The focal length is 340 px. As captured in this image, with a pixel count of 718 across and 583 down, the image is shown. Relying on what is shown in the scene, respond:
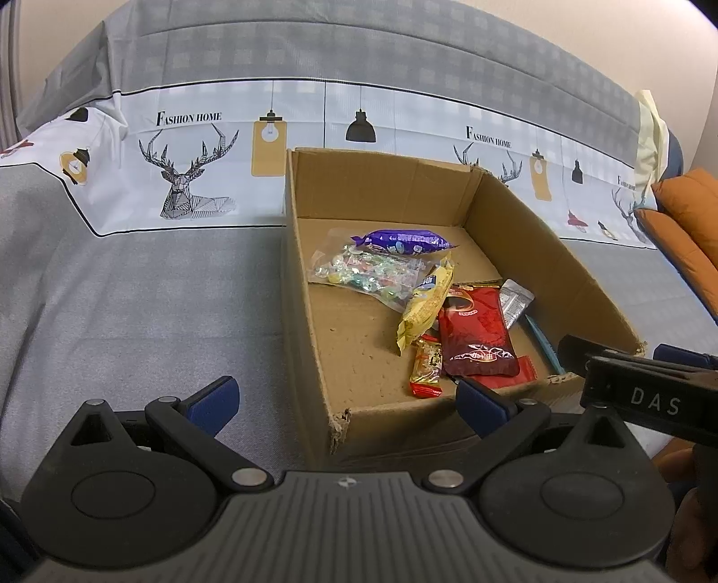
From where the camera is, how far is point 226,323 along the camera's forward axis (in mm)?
331

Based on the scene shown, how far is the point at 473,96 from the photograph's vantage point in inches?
23.16

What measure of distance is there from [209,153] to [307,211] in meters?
0.247

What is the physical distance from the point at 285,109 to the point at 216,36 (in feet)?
0.708

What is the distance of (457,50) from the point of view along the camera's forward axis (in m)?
0.531

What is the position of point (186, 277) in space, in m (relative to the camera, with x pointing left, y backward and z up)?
(0.198, -0.370, 0.027)

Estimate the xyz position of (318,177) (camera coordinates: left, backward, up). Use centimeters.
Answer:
(4.0, -40.1, 15.4)

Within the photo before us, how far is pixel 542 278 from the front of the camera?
1.106 feet

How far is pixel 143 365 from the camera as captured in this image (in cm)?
27.2

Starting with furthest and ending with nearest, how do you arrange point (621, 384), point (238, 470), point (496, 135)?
point (496, 135), point (621, 384), point (238, 470)

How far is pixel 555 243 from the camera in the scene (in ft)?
1.034

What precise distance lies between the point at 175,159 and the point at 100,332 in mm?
355

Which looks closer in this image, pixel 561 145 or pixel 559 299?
pixel 559 299

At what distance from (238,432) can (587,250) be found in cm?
73.2

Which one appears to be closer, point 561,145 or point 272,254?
point 272,254

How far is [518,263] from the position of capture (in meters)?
0.378

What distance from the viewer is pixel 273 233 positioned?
0.458 meters

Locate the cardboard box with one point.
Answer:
[403, 431]
